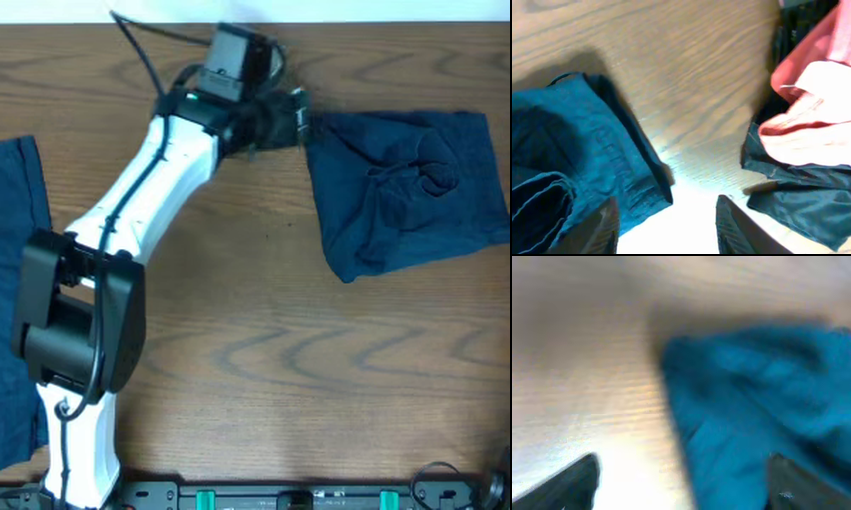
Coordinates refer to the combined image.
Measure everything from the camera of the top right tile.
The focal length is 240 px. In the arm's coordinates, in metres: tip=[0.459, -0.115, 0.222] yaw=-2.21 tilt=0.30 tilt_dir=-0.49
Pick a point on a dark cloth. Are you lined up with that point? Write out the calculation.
Dark cloth: pixel (812, 202)
Spot straight below the gripper: (674, 132)
Offset right in the image ≈ 0.192 m
Offset up in the image ≈ -0.093 m
Image right, in the arm's axes = (cos(yaw), sin(yaw)) = (cos(-2.21), sin(-2.21)) = (-0.597, -0.803)
Image up, in the arm's axes = (-sin(yaw), cos(yaw)) = (0.803, -0.597)
Move = offset right · image right + offset up · image up = 0.192 · (-0.597, -0.803) + (-0.093) · (0.803, -0.597) = (-0.189, -0.099) m
Target = tip + move = (0.459, -0.115) + (-0.189, -0.099) = (0.270, -0.214) m
Length of the move = √((-0.189)² + (-0.099)²) = 0.213 m
Lined up (within 0.02 m)? 0.213 ≥ 0.02, so no
